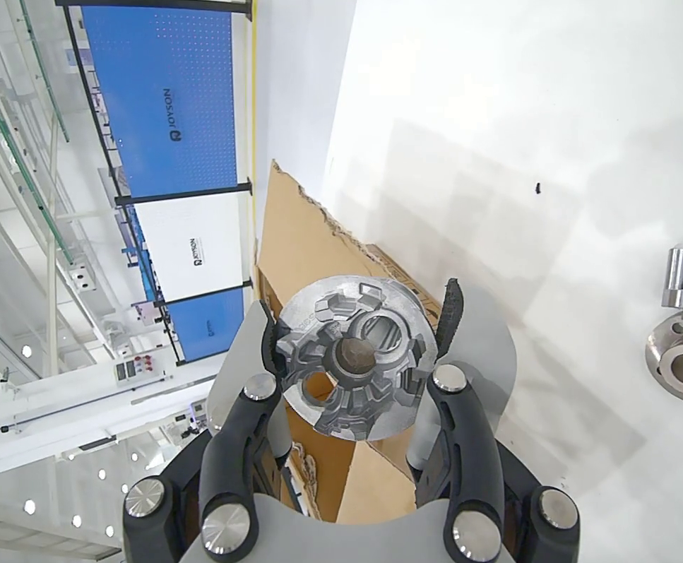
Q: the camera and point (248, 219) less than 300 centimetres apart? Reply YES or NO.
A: NO
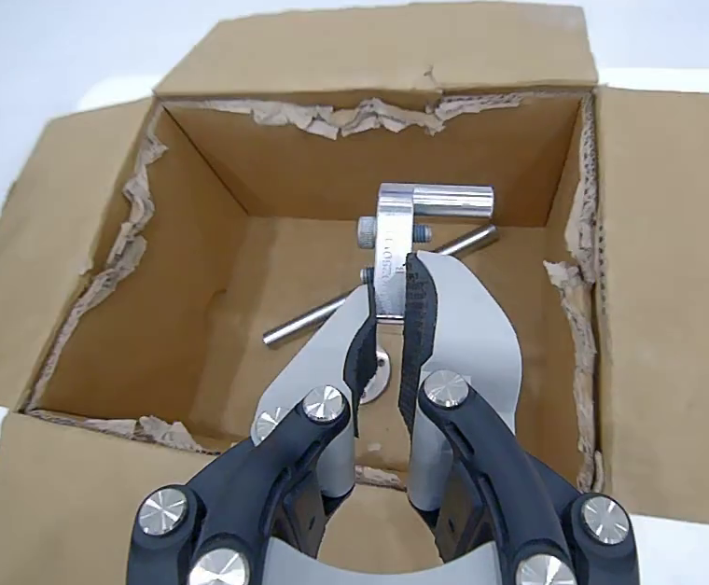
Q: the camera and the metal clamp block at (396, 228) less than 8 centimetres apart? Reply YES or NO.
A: NO
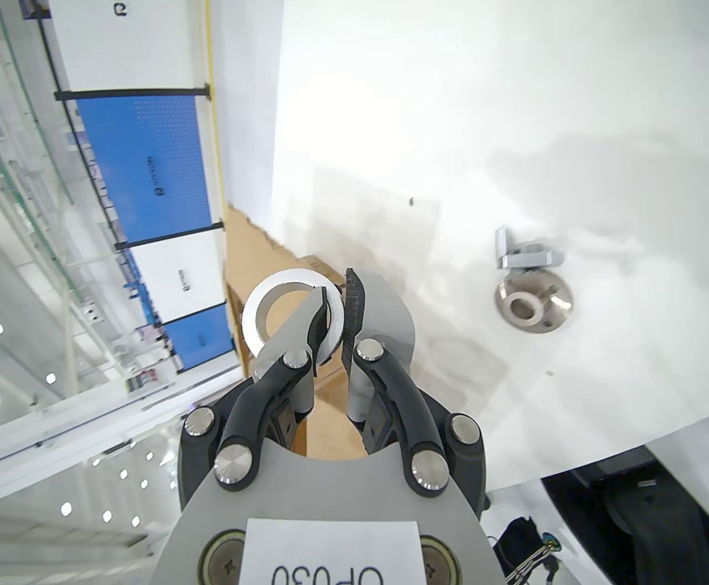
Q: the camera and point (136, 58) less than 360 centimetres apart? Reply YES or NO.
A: YES
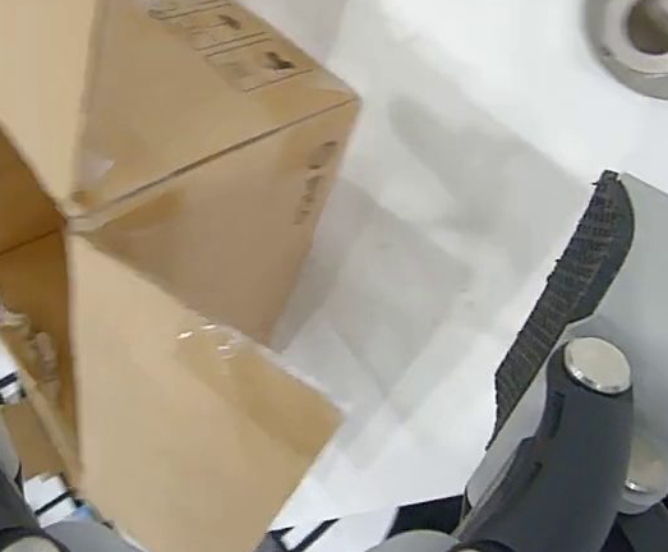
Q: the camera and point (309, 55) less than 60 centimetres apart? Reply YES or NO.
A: YES
